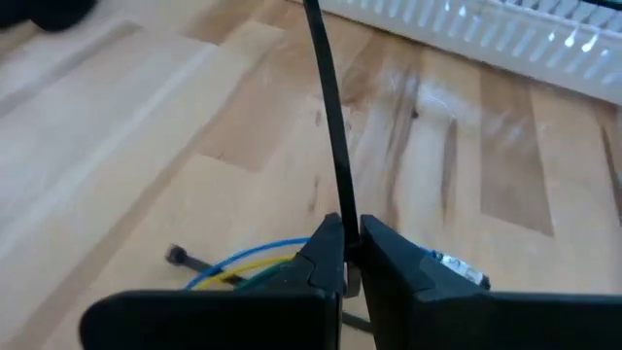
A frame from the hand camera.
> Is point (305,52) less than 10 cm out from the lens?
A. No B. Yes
A
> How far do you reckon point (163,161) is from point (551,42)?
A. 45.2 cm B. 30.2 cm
B
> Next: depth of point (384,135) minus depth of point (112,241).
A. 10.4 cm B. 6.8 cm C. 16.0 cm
B
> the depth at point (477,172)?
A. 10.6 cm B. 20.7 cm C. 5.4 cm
B
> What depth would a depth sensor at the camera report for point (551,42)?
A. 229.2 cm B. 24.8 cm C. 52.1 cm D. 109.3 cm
B
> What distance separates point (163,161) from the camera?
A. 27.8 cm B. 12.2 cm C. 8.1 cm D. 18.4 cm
D
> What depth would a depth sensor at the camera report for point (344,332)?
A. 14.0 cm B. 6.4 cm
A
